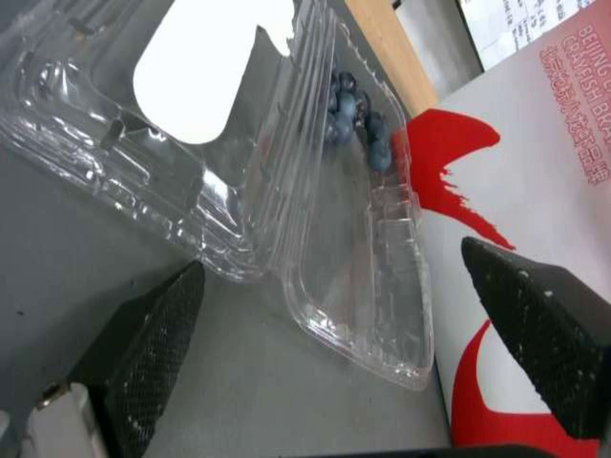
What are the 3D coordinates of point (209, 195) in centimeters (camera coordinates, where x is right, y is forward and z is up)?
(-4.4, 14.2, 1.3)

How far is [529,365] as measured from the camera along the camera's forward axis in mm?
85

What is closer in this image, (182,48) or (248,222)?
(182,48)

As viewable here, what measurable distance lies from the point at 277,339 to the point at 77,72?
11.5 centimetres

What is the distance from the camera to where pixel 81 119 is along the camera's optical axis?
109mm

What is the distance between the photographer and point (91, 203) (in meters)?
0.105

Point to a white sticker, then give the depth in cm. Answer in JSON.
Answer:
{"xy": [191, 83], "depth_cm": 11.9}

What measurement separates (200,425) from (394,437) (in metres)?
0.142

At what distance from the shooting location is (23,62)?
10.1 centimetres

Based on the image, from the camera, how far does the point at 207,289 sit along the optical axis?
5.09 inches

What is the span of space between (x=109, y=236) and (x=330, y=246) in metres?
0.129

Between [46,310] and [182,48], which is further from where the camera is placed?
[182,48]

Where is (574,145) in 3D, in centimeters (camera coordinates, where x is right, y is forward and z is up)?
(19.6, 22.4, 4.7)

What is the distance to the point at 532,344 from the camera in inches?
3.30

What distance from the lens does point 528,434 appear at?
0.743 ft

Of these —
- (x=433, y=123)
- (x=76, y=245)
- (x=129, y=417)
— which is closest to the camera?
(x=129, y=417)

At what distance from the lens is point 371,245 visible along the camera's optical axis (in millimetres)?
247

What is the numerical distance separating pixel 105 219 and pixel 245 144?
7.8cm
